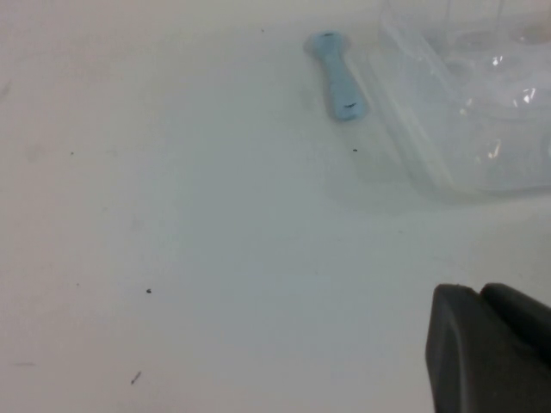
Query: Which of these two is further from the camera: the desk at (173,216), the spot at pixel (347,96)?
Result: the spot at pixel (347,96)
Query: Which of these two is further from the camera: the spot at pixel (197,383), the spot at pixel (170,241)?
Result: the spot at pixel (170,241)
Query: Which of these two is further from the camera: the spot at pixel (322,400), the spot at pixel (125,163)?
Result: the spot at pixel (125,163)
